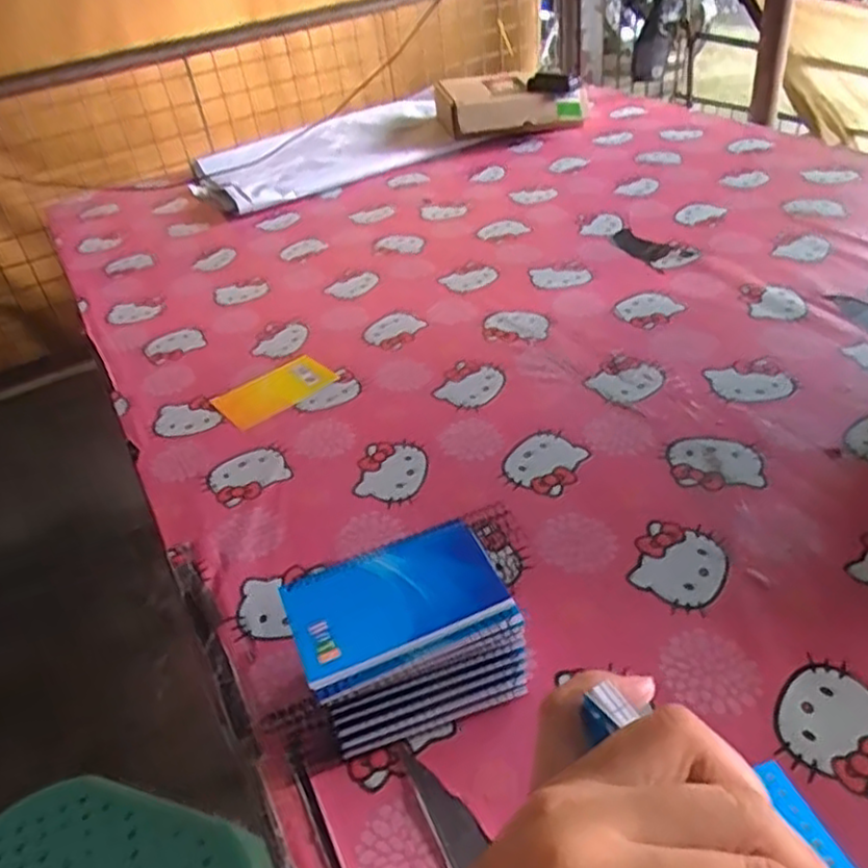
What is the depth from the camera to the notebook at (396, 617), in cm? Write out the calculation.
Edges: (293, 642), (488, 559)
True size parallel to the image plane ≈ 13.4 cm
Size in pixels = √((488 − 293)² + (642 − 559)²) = 212 px
Focal length ≈ 730 px
Depth = focal length × true size / size in pixels = 730 × 13.4 / 212 = 46.1 cm
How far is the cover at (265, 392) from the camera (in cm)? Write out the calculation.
Edges: (223, 417), (327, 367)
True size parallel to the image plane ≈ 13.4 cm
Size in pixels = √((327 − 223)² + (417 − 367)²) = 115 px
Depth = focal length × true size / size in pixels = 730 × 13.4 / 115 = 85.1 cm
